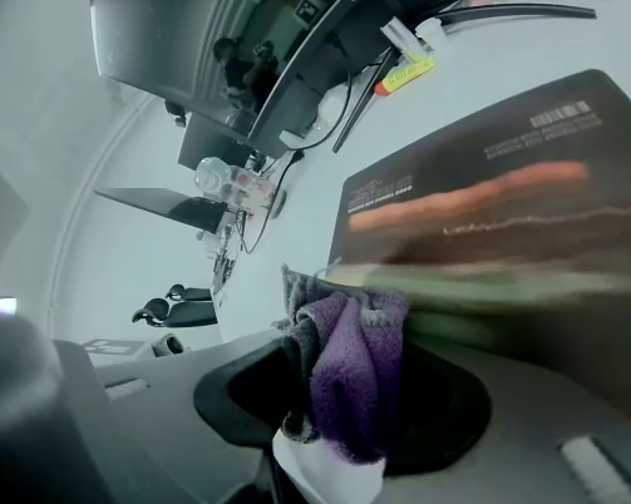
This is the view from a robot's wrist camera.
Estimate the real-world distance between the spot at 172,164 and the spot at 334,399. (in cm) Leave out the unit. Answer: 292.7
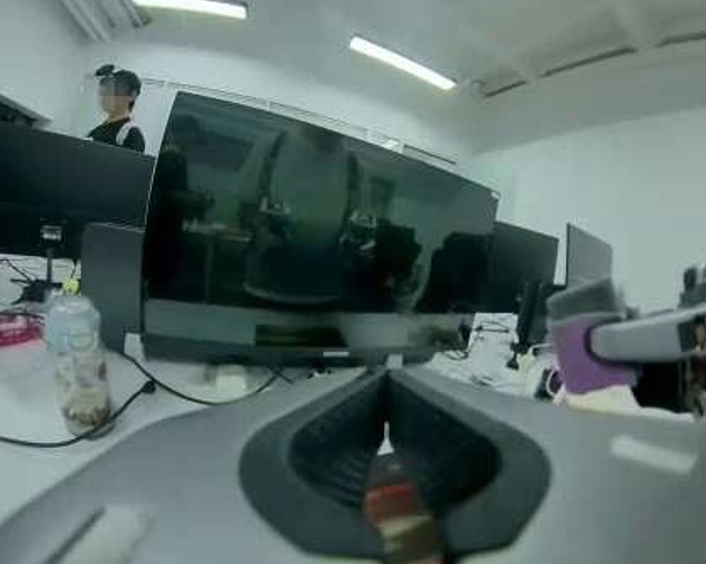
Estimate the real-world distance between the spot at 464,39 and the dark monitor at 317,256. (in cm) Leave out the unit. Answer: 345.6
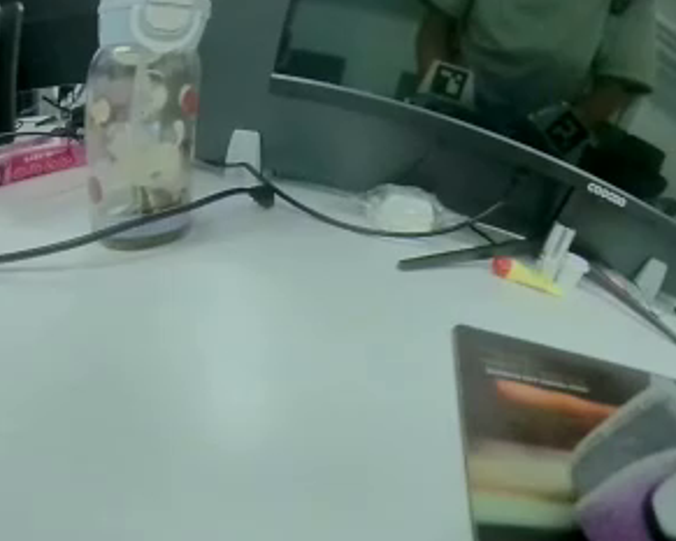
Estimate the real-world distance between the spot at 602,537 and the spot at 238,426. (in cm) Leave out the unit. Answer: 14.3
